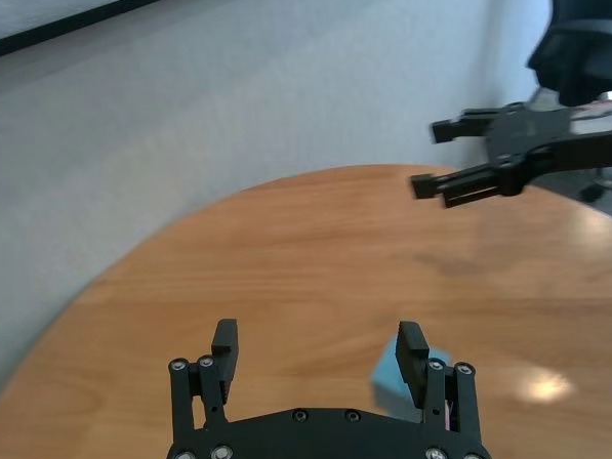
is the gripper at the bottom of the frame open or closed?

open, jaws spread apart

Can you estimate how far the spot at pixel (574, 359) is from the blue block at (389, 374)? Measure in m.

Roughly 0.166 meters.

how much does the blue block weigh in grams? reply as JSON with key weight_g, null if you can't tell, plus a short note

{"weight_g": null, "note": "Can't tell the weight from a photo."}

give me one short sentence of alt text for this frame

A wrist camera view of a wooden table with a small blue block near the gripper and another black gripper at the upper right.

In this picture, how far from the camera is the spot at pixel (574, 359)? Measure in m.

Roughly 0.283 meters.

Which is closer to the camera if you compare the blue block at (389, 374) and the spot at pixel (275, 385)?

The blue block at (389, 374).

